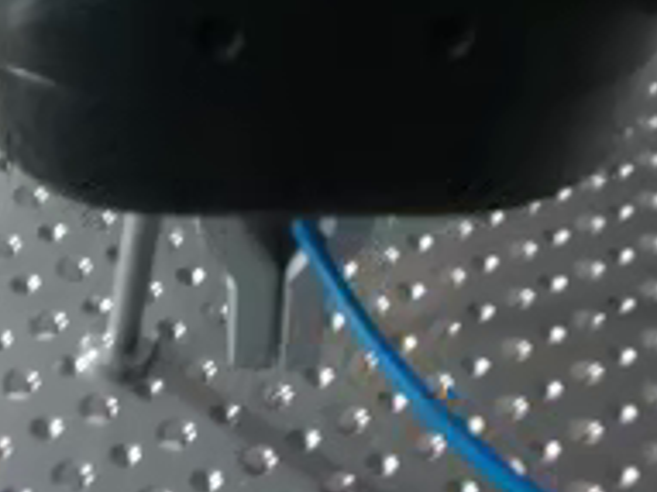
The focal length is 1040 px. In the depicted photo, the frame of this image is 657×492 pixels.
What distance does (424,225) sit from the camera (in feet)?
1.04

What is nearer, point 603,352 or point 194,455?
point 194,455

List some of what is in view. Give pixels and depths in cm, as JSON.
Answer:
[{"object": "thin upright post", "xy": [132, 301], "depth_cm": 24.2}]

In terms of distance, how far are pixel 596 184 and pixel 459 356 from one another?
0.312ft

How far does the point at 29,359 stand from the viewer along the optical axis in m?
0.25

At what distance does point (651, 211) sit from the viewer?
13.69 inches

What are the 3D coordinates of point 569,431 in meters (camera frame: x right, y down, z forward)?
(0.062, 0.048, 0.280)

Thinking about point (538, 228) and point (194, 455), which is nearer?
point (194, 455)

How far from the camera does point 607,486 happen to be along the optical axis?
0.27 meters

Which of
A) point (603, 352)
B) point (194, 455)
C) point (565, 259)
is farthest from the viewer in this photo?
point (565, 259)

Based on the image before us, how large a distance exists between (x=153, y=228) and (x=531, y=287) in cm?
13.1

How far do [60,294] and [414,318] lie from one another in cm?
9.7

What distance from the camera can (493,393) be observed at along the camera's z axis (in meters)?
0.28

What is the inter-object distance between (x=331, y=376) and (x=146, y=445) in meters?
0.05

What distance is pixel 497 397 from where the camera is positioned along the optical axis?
281 millimetres

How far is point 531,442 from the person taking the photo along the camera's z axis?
27.5cm

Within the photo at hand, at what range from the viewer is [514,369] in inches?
11.38

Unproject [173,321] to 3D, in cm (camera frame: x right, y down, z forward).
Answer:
(-4.0, 2.0, 27.0)
